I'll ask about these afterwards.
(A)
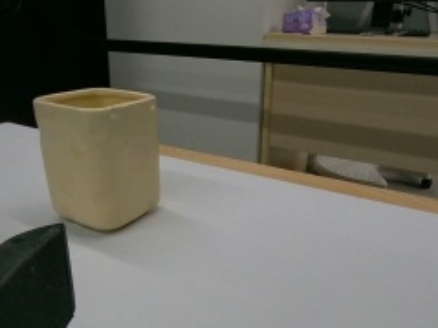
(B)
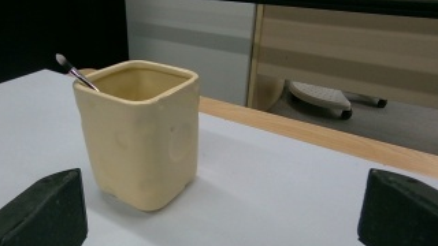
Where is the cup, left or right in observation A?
left
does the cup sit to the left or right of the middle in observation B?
left
